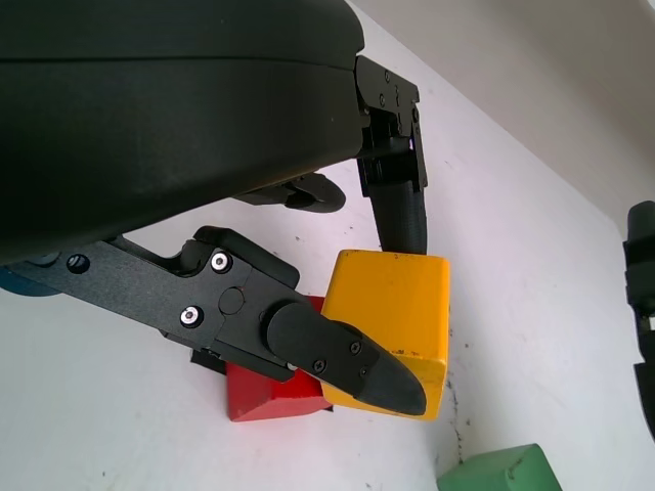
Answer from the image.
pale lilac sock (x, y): no pale lilac sock visible
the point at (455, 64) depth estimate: 523 mm
